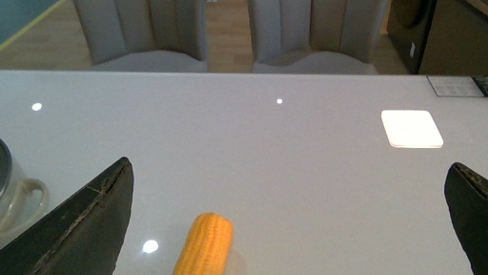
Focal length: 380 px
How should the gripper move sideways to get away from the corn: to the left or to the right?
right
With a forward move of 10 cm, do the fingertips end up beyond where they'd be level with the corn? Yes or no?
no
